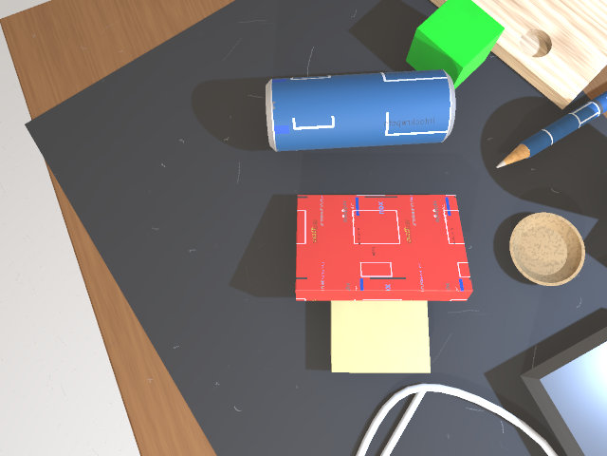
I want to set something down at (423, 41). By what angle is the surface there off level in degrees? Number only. 89
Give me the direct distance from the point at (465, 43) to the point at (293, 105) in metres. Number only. 0.135
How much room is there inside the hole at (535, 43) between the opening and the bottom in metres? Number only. 0.008
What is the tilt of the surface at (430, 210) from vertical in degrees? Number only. 71
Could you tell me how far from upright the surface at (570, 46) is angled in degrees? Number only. 90
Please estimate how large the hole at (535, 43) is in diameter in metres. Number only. 0.025
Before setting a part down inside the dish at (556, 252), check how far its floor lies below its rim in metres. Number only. 0.008
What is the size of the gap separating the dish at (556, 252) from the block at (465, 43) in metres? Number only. 0.114
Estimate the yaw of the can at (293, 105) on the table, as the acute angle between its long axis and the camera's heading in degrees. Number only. 88
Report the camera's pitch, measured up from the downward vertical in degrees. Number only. 12
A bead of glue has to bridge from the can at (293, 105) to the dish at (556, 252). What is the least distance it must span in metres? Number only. 0.082
